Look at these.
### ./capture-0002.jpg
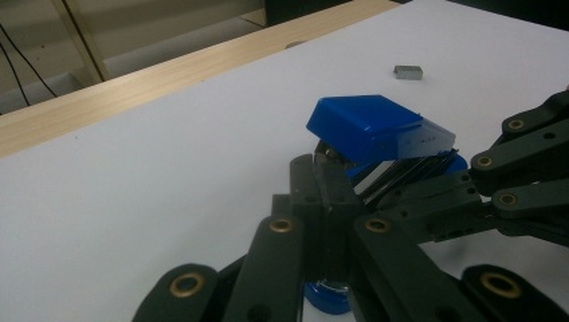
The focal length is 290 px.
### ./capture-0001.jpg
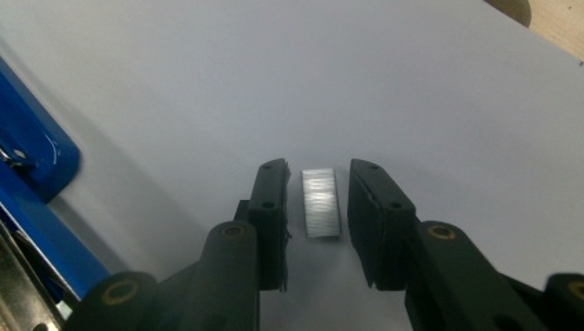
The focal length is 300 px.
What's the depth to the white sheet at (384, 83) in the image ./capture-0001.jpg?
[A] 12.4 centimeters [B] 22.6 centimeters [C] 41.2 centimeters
A
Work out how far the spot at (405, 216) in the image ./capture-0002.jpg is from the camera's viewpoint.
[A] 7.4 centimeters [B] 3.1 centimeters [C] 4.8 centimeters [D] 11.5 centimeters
D
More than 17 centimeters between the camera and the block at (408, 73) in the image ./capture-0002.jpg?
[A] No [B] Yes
B
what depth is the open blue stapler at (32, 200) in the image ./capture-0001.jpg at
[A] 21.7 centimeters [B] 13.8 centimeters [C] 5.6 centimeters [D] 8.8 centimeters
D
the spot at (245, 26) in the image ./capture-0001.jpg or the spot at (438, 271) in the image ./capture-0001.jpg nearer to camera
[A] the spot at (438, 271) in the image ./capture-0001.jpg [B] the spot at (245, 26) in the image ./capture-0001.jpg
A
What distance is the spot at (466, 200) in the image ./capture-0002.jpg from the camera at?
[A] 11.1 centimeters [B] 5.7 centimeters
A
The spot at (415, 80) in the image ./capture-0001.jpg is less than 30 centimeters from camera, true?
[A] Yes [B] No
A
